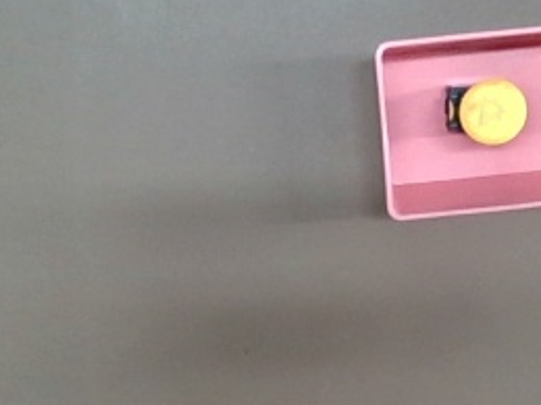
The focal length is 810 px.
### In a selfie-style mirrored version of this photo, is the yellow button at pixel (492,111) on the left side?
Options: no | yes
yes

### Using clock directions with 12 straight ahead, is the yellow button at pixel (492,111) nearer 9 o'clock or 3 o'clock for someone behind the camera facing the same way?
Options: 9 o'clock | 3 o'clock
3 o'clock

